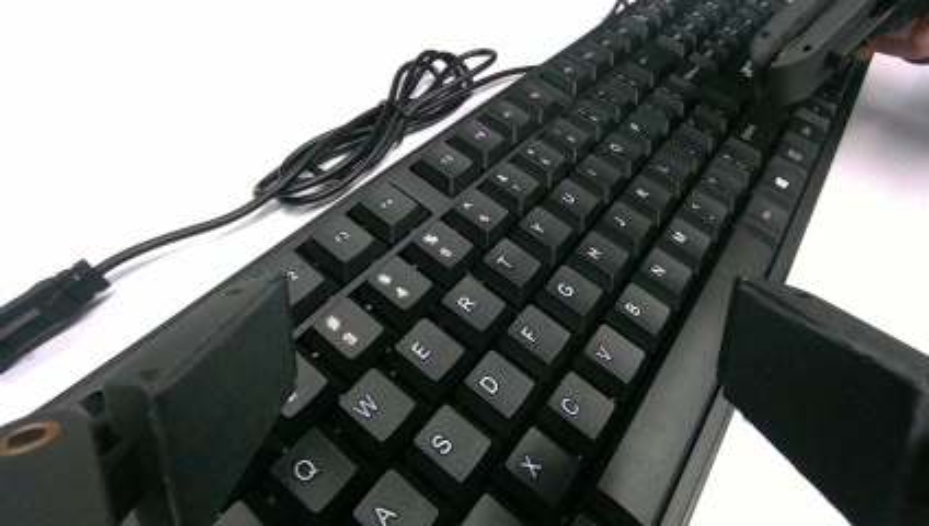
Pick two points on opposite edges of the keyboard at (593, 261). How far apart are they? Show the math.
Actual size ≈ 17.8 cm
Endpoints: (255, 261), (789, 261)
Apparent size = 789 - 255 = 534 px
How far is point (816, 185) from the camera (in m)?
0.199
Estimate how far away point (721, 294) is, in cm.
15.1
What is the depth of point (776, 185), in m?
0.188
